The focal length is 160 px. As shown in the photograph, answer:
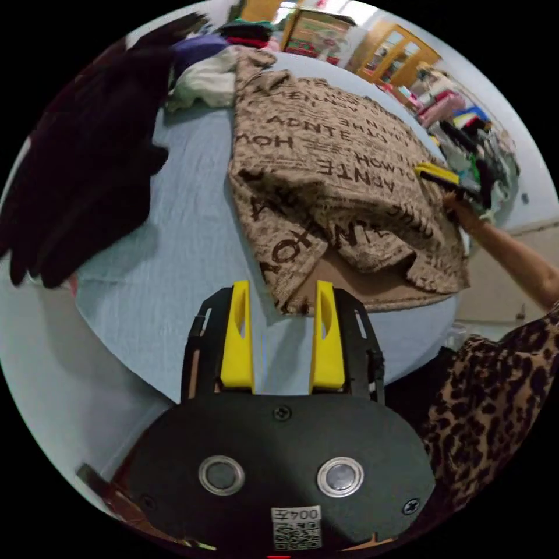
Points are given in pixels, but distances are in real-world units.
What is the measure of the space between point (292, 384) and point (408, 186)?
0.46 meters

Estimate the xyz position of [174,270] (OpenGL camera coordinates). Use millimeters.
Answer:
(-135, 19, -182)

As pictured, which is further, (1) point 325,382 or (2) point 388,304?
(2) point 388,304

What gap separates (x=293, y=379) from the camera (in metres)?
0.20

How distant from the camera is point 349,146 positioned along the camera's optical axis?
239 millimetres

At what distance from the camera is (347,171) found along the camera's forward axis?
0.23 metres

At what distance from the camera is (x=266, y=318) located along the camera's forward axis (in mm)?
199

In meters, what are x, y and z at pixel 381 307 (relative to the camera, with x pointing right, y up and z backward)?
(0.153, -0.033, -0.225)

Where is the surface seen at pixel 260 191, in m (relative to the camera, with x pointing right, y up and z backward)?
(-0.028, 0.124, -0.196)

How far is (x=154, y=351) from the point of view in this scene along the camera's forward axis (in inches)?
6.85

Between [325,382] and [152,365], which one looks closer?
[325,382]

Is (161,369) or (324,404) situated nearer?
(324,404)

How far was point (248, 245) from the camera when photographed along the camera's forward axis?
0.652ft

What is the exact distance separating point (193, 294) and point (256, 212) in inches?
5.06

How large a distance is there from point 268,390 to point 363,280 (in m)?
0.20

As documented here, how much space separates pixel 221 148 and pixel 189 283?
0.21 m

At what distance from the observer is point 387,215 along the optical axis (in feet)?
0.68

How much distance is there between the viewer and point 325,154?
0.23 metres

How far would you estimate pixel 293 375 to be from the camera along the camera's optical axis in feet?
0.67

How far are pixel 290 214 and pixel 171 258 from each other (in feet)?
0.54

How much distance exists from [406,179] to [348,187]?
20.4 cm
